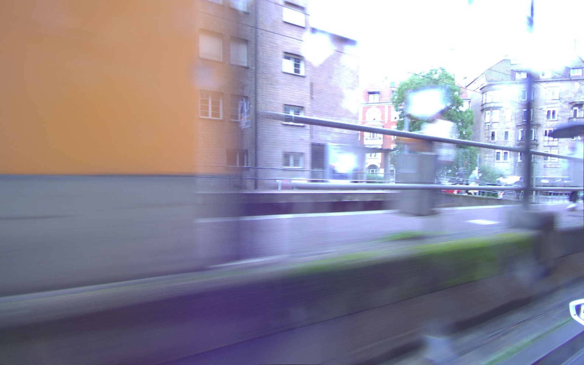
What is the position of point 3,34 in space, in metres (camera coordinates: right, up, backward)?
(-1.04, 0.51, -1.07)

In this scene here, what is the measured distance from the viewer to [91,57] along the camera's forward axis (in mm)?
1199

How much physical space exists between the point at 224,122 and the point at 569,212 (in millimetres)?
6746

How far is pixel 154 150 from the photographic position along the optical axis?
1.32 meters

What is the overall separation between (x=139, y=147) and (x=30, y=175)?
45cm

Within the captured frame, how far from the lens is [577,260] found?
14.0 ft

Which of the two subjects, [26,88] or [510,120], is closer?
[26,88]

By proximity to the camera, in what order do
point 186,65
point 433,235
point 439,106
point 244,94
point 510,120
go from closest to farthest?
point 186,65, point 244,94, point 433,235, point 439,106, point 510,120

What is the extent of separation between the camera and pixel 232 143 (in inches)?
63.4

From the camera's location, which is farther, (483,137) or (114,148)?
(483,137)

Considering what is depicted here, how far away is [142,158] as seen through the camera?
51.4 inches

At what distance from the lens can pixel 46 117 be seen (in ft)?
4.17

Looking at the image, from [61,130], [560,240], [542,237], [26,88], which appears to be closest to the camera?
[26,88]

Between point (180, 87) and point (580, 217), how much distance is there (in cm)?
614

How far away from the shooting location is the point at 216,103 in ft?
5.23

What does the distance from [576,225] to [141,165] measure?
16.9ft

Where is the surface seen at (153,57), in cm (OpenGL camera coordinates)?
(-61, 53, -131)

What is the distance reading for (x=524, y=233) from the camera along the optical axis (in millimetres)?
3244

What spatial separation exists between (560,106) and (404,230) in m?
66.4

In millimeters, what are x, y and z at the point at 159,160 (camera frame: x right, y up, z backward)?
(-601, 105, -1336)

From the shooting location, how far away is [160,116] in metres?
1.32

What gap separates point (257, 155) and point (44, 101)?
3.28ft

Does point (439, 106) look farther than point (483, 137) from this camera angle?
No
